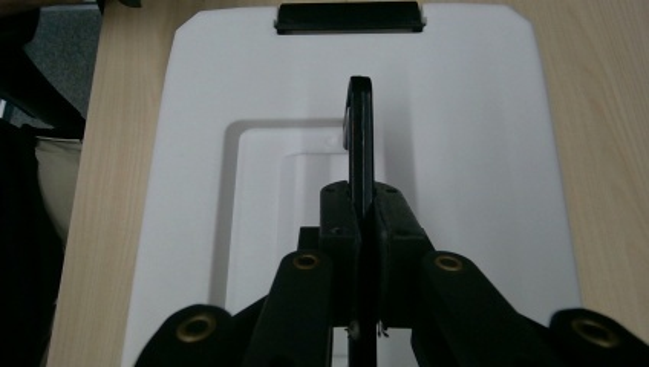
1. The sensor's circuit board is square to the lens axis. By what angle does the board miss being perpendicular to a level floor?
75°
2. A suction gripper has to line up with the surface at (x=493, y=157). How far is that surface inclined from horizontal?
1°
